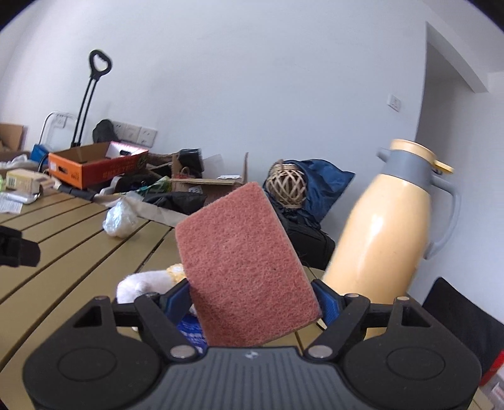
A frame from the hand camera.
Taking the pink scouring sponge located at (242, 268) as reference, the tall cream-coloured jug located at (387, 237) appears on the right side in the photo.
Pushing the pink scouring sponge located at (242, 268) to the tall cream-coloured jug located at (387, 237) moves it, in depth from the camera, farther
